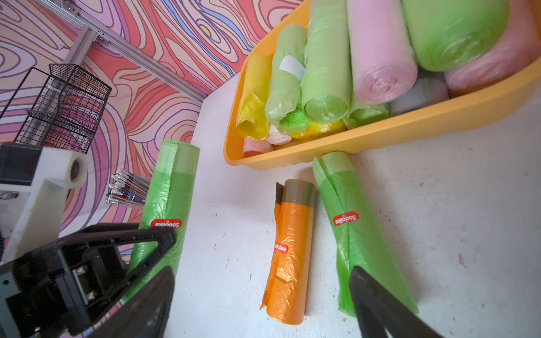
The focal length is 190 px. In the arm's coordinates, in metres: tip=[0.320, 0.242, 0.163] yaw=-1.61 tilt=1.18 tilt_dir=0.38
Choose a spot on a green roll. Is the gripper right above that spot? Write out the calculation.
Green roll: pixel (361, 241)
Where the gripper would land: (370, 286)
Error right in the picture ≈ 0.015 m (as if seen from straight overhead; perspective puts the point's pixel left of the landing spot)
Error up in the picture ≈ 0.032 m
Picture right, in the arm's axes = (cos(yaw), sin(yaw)) = (cos(-1.61), sin(-1.61)) = (-0.039, -0.999)
Picture up, in the arm's axes = (-sin(yaw), cos(yaw)) = (0.999, -0.039)
Move = error right × picture right + error up × picture up = 0.015 × (-0.039, -0.999) + 0.032 × (0.999, -0.039) = (0.031, -0.016) m
Target = tip + move = (0.320, 0.242) + (0.031, -0.016) = (0.351, 0.226) m
Length of the move = √(0.031² + (-0.016)²) = 0.035 m
Lined up (within 0.02 m)? 0.035 ≥ 0.02, so no
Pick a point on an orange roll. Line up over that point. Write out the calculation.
Orange roll: pixel (284, 297)
Where the gripper would land: (370, 286)
Error right in the picture ≈ -0.081 m
Error up in the picture ≈ -0.010 m
Picture right, in the arm's axes = (cos(yaw), sin(yaw)) = (cos(-1.61), sin(-1.61)) = (-0.039, -0.999)
Picture up, in the arm's axes = (-sin(yaw), cos(yaw)) = (0.999, -0.039)
Move = error right × picture right + error up × picture up = -0.081 × (-0.039, -0.999) + (-0.010) × (0.999, -0.039) = (-0.007, 0.081) m
Target = tip + move = (0.320, 0.242) + (-0.007, 0.081) = (0.313, 0.323) m
Length of the move = √((-0.007)² + 0.081²) = 0.081 m
Already lined up (within 0.02 m)? 0.081 ≥ 0.02, so no
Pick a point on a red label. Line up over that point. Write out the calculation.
Red label: pixel (348, 217)
Where the gripper would land: (370, 286)
Error right in the picture ≈ 0.009 m (as if seen from straight overhead; perspective puts the point's pixel left of the landing spot)
Error up in the picture ≈ 0.052 m
Picture right, in the arm's axes = (cos(yaw), sin(yaw)) = (cos(-1.61), sin(-1.61)) = (-0.039, -0.999)
Picture up, in the arm's axes = (-sin(yaw), cos(yaw)) = (0.999, -0.039)
Move = error right × picture right + error up × picture up = 0.009 × (-0.039, -0.999) + 0.052 × (0.999, -0.039) = (0.052, -0.011) m
Target = tip + move = (0.320, 0.242) + (0.052, -0.011) = (0.372, 0.231) m
Length of the move = √(0.052² + (-0.011)²) = 0.053 m
Already lined up (within 0.02 m)? 0.053 ≥ 0.02, so no
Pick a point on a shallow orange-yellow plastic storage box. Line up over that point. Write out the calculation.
Shallow orange-yellow plastic storage box: pixel (472, 110)
Where the gripper would land: (370, 286)
Error right in the picture ≈ 0.112 m
Error up in the picture ≈ 0.092 m
Picture right, in the arm's axes = (cos(yaw), sin(yaw)) = (cos(-1.61), sin(-1.61)) = (-0.039, -0.999)
Picture up, in the arm's axes = (-sin(yaw), cos(yaw)) = (0.999, -0.039)
Move = error right × picture right + error up × picture up = 0.112 × (-0.039, -0.999) + 0.092 × (0.999, -0.039) = (0.088, -0.115) m
Target = tip + move = (0.320, 0.242) + (0.088, -0.115) = (0.408, 0.127) m
Length of the move = √(0.088² + (-0.115)²) = 0.145 m
Already lined up (within 0.02 m)? 0.145 ≥ 0.02, so no
